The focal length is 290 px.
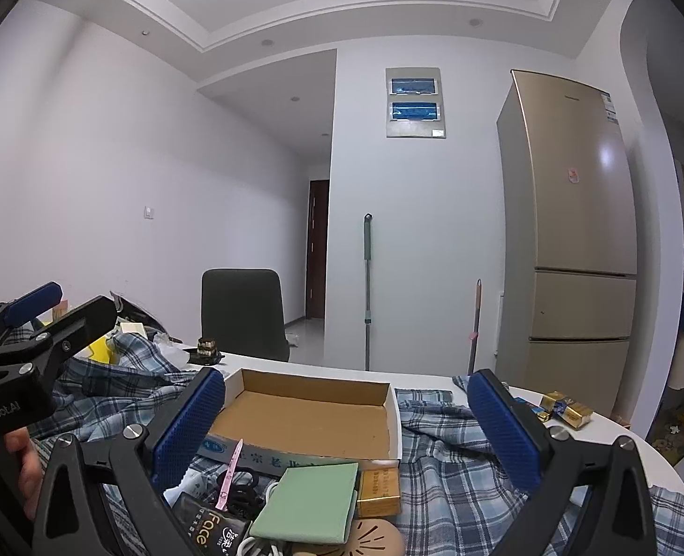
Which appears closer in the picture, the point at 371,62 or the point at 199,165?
the point at 371,62

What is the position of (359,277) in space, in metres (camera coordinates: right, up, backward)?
(0.094, 0.005, -1.536)

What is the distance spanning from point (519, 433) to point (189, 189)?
2507 millimetres

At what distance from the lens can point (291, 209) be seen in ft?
12.74

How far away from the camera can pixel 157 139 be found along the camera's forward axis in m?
1.62

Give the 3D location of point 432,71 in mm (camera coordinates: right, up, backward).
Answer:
(539, 1252, -1347)

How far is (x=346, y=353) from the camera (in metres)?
1.57

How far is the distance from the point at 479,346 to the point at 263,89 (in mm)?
2568

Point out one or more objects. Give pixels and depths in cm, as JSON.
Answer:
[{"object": "white round-edged table", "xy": [438, 380], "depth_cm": 52.1}, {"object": "small dark block", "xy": [206, 351], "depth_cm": 57.9}, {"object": "blue plaid cloth", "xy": [457, 470], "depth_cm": 24.5}, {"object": "shallow rectangular cardboard box", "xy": [307, 415], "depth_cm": 37.1}]

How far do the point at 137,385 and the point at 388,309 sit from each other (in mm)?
1294

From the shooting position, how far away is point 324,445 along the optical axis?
30.1 centimetres

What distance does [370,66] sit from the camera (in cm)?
145.6

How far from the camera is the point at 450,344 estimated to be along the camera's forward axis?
140.8 cm

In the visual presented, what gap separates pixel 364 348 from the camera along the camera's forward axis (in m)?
1.54

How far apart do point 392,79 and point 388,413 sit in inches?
69.07

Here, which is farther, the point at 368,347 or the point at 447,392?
the point at 368,347

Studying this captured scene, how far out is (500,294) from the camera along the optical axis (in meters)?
1.32

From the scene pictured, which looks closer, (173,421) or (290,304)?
(173,421)
